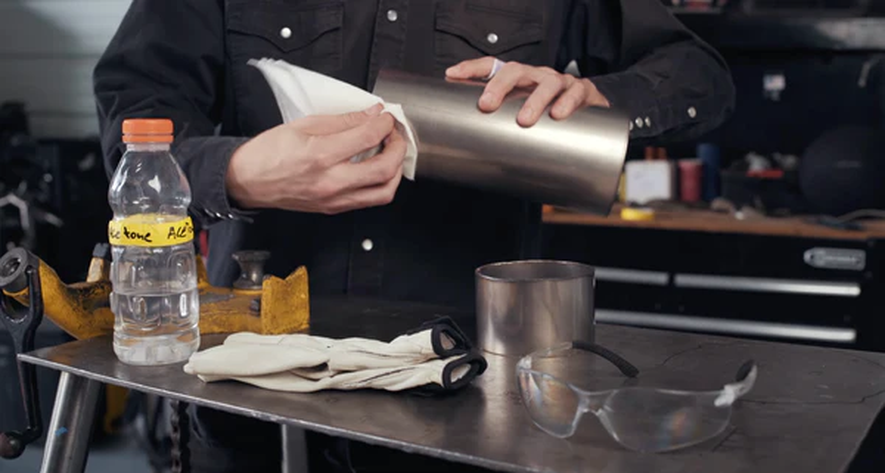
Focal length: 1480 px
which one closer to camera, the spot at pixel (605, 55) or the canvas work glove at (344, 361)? The canvas work glove at (344, 361)
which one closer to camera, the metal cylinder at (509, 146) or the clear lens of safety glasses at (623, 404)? The clear lens of safety glasses
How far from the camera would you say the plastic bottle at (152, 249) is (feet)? 4.1 ft
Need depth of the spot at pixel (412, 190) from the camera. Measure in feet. 4.9 ft
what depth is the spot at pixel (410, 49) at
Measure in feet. 4.9 ft
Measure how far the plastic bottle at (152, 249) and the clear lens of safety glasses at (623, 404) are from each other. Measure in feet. 1.5 ft
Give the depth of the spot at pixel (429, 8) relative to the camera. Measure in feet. 4.9 ft
